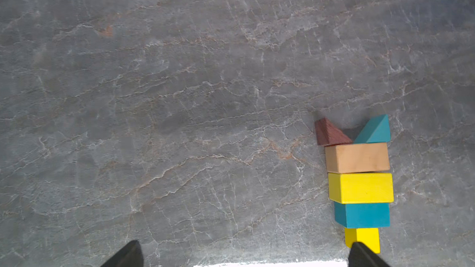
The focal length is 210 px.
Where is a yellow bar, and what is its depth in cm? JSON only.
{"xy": [360, 187], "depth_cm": 22.7}
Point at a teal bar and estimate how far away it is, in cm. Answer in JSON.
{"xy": [362, 214], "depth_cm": 22.8}
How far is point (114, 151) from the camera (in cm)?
23.8
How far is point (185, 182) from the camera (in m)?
0.241
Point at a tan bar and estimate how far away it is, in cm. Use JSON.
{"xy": [357, 157], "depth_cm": 23.0}
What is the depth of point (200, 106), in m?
0.252
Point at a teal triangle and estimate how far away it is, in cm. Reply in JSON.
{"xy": [375, 132], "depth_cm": 23.5}
